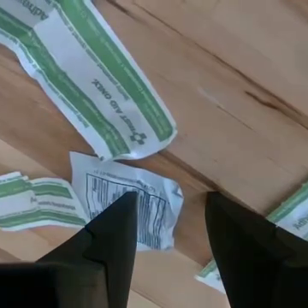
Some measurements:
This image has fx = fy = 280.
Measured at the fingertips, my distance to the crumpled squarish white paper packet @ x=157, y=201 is 0.8 cm.
